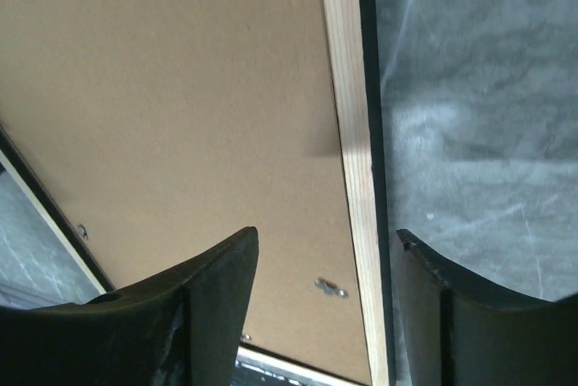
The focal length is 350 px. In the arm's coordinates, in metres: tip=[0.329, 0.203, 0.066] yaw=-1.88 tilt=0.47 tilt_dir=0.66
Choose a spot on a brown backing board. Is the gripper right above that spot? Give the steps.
Brown backing board: pixel (163, 102)
Where the gripper would land: (359, 184)
Offset right in the image ≈ -0.134 m
Offset up in the image ≈ 0.023 m
Image right, in the arm's axes = (cos(yaw), sin(yaw)) = (cos(-1.88), sin(-1.88)) = (-0.304, -0.953)
Image up, in the arm's axes = (-sin(yaw), cos(yaw)) = (0.953, -0.304)
Move = offset right * image right + offset up * image up = -0.134 * (-0.304, -0.953) + 0.023 * (0.953, -0.304) = (0.063, 0.121) m
New position = tip + move = (0.329, 0.203) + (0.063, 0.121) = (0.392, 0.324) m
Length of the move = sqrt(0.063^2 + 0.121^2) = 0.136 m
Lined up (within 0.02 m)? 0.136 >= 0.02, so no
